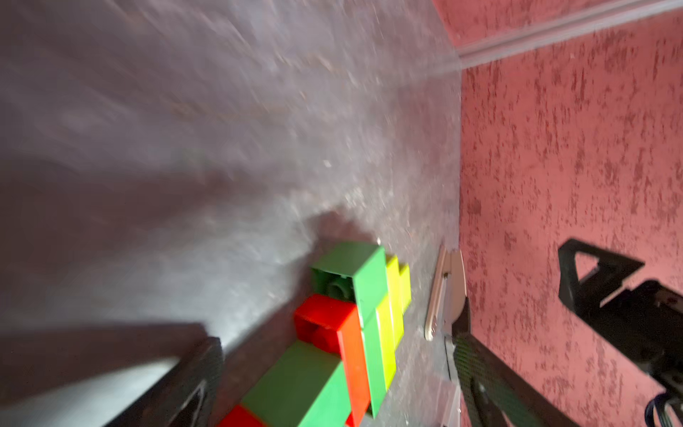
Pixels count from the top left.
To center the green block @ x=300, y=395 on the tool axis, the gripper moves 1.7cm to the left and 2.6cm down.
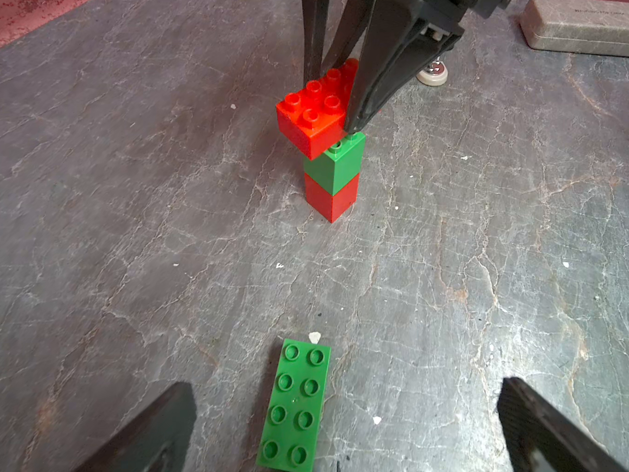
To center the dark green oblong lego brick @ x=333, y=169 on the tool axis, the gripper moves 0.9cm to the left and 1.9cm up.
